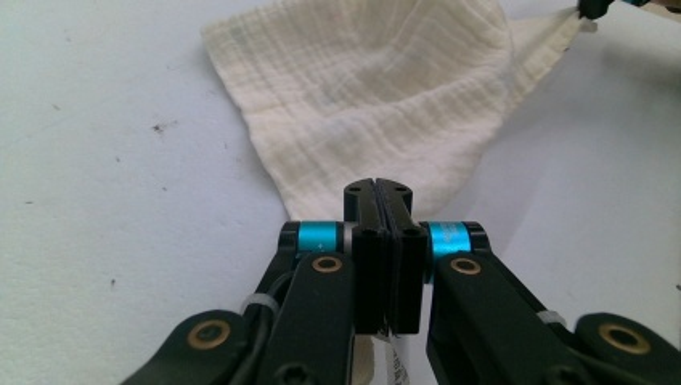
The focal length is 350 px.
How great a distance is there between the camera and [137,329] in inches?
4.94

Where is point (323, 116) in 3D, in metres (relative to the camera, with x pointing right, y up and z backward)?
(-0.010, 0.044, -0.199)

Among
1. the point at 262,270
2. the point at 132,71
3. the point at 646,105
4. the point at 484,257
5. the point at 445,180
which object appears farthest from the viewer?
the point at 646,105

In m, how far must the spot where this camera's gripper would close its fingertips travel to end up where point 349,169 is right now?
0.07

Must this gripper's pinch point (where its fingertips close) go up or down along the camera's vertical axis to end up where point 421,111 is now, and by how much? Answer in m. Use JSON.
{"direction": "up", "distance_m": 0.049}

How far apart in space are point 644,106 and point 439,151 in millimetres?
216

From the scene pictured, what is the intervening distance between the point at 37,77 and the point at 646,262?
13.77 inches

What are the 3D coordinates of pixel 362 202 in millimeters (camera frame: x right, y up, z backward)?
(6, -3, -97)

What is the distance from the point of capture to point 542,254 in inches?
6.70

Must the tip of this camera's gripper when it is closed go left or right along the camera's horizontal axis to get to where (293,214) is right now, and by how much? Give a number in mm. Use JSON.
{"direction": "left", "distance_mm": 32}

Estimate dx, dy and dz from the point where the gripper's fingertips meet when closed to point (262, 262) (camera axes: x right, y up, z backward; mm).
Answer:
(-43, -22, -35)

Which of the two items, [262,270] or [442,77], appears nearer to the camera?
[262,270]

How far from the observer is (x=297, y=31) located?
22.3 cm

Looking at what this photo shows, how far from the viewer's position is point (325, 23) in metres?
0.22

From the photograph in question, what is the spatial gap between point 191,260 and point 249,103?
10.1 centimetres

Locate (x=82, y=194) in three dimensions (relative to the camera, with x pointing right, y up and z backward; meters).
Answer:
(-0.118, -0.001, -0.158)

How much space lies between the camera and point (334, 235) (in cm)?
8.7

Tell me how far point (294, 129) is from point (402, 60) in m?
0.07

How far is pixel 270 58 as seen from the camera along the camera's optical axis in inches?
8.70

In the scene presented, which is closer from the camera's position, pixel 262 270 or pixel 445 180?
pixel 262 270

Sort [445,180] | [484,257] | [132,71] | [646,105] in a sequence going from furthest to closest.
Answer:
[646,105]
[132,71]
[445,180]
[484,257]

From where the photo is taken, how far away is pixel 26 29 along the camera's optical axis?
0.23 meters

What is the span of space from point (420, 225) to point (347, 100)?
136 millimetres

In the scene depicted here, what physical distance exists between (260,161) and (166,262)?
68 mm

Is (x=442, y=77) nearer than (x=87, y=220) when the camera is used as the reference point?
No

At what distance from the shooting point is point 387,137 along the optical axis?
0.18 m

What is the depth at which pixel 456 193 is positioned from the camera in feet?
0.59
